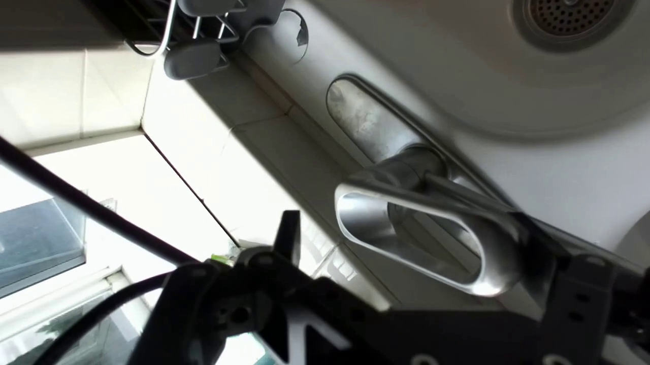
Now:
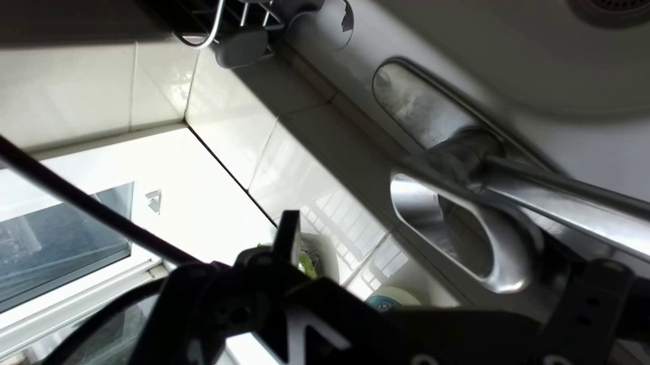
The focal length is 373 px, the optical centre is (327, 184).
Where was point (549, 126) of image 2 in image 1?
[487, 146]
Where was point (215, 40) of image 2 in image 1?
[168, 50]
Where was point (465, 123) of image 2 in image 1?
[411, 141]
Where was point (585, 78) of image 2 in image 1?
[519, 103]
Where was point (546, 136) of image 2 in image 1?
[485, 156]
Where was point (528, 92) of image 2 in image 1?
[469, 113]
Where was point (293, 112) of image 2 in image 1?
[247, 124]
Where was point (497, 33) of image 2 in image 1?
[441, 56]
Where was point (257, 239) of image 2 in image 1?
[212, 250]
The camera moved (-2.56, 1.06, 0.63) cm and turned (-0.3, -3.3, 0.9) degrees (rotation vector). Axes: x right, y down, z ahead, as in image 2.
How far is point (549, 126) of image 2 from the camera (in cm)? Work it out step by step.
In image 1: (487, 146)
Lens distortion: small
Corrected for the turn = (487, 146) rotated by (0.3, 3.3, -0.9) degrees = (513, 140)
Shift in x = 513 - 549 = -36 px
Pixels from centre = 513 - 327 = 186 px
Depth = (focal length × move right - pixels from centre × move ahead) / shift = (373 × (-2.56) - 186 × 0.63) / (-36) = (-954.88 - 117.18) / (-36) = -1072.06 / (-36) = 29.8 cm
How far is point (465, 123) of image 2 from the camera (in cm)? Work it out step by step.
In image 1: (411, 141)
Lens distortion: small
Corrected for the turn = (411, 141) rotated by (0.3, 3.3, -0.9) degrees = (433, 137)
Shift in x = 433 - 465 = -32 px
Pixels from centre = 433 - 327 = 106 px
Depth = (focal length × move right - pixels from centre × move ahead) / shift = (373 × (-2.56) - 106 × 0.63) / (-32) = (-954.88 - 66.78) / (-32) = -1021.66 / (-32) = 31.9 cm
